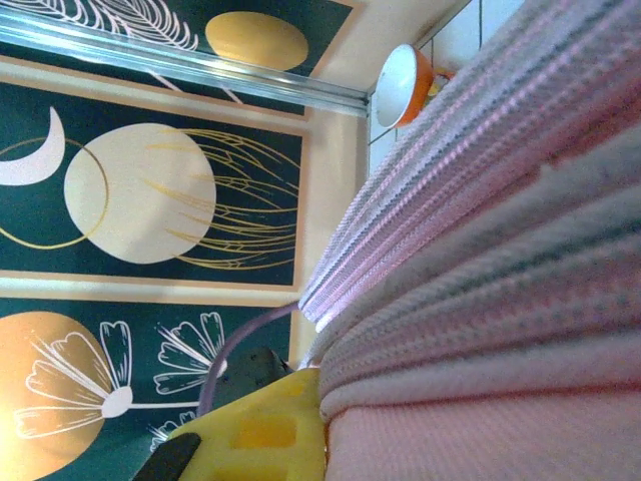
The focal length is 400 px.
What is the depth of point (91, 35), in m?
0.665
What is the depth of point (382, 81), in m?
0.609
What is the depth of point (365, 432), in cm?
6.3
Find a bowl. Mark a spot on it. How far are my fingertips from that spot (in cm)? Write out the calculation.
Where the fingertips would meet: pixel (328, 390), depth ≈ 9.3 cm
Bowl: pixel (406, 77), depth ≈ 58.0 cm
Forward = object depth - fingertip depth = 58.0 - 9.3 = 48.7 cm
Right of the fingertips ≈ 12.5 cm
Down from the fingertips ≈ -28.0 cm
Distance = √(forward² + right² + down²) = √(48.7² + 12.5² + (-28.0)²) = 57.5 cm
